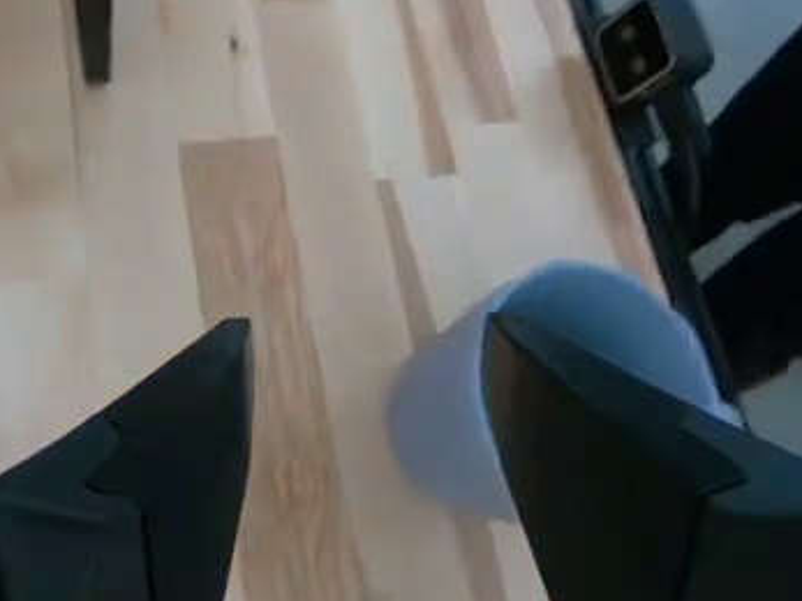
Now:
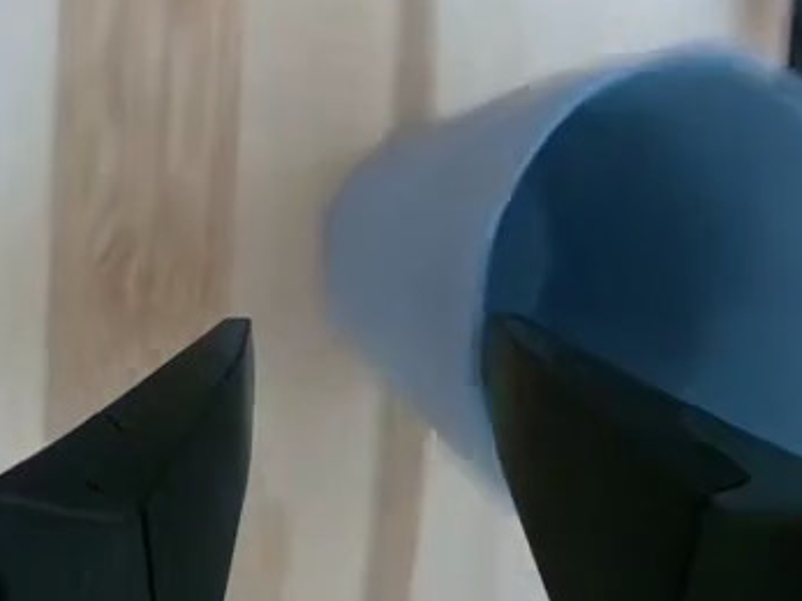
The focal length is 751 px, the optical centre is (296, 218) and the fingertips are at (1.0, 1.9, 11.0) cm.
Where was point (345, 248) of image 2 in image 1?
[407, 429]
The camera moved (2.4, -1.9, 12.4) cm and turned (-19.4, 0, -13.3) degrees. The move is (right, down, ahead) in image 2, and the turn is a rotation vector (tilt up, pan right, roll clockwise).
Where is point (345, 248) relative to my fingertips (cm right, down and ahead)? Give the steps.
Same point in image 1: (407, 429)
Lens distortion: small
Without the rotation = (407, 429) rotated by (19.4, 0, 13.3) degrees = (382, 190)
Disparity in y = 190 - 248 = -58 px
Pixels from centre = 190 - 218 = -28 px
Depth = (focal length * move down - pixels from centre * move ahead) / disparity = (751 * (-1.9) - (-28) * 12.4) / (-58) = (-1426.9 - (-347.2)) / (-58) = -1079.7 / (-58) = 18.6 cm
Right of the camera = (x - centre x) * depth / focal length = (345 - 296) * 18.6 / 751 = 1.2 cm
Down from the camera = (y - centre y) * depth / focal length = (248 - 218) * 18.6 / 751 = 0.7 cm
From the fingertips = (right, down, depth) - fingertips = (1.2, 0.7, 18.6) - (1.0, 1.9, 11.0) = (0.2, -1.2, 7.6) cm
Between the fingers? no
